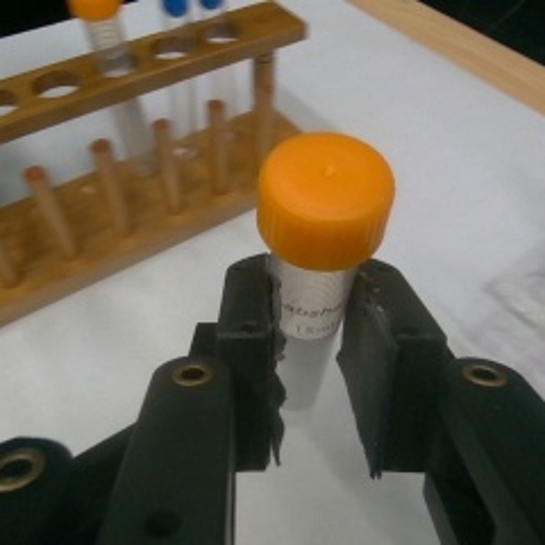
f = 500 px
Teleop here, how wide is the orange-capped tube at x=325, y=185 so I can set the jaws? I need it in m.
Approx. 0.016 meters.
Depth to the orange-capped tube at x=325, y=185, please. I need it in m.
Approx. 0.061 meters.
